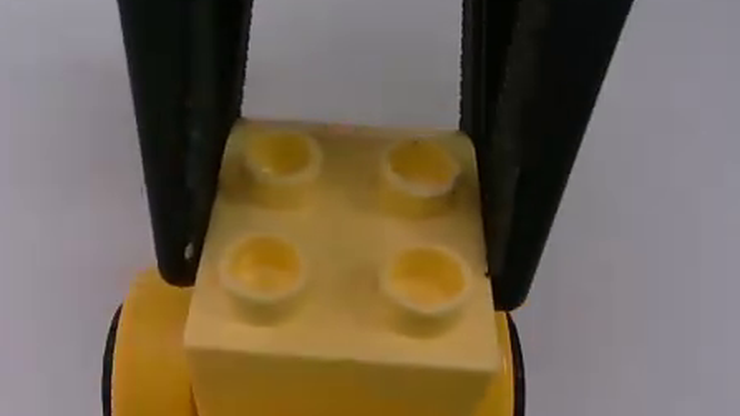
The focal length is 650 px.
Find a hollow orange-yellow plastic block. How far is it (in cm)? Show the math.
Location: (339, 319)
Endpoints: (198, 274), (489, 291)
Size in the image = sqrt((489 - 198)**2 + (291 - 274)**2) = 291 px
Actual size ~ 3.2 cm
Distance from the camera = focal length * actual size / size in the image = 650 * 3.2 / 291 = 7.1 cm
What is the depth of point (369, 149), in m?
0.080
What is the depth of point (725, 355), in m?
0.123
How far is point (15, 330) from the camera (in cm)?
13.1
